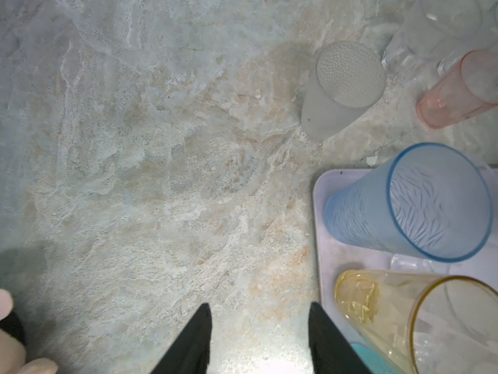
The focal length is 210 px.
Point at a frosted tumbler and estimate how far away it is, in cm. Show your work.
Position in the image: (347, 82)
Opposite edges: (309, 79), (371, 106)
Span in pixels = √((371 - 309)² + (106 - 79)²) = 68 px
True span ≈ 6.9 cm
Depth = focal length · true span / span in pixels = 210 · 6.9 / 68 = 21.3 cm
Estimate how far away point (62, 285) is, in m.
0.247
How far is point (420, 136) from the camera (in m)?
0.332
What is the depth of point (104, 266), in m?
0.256
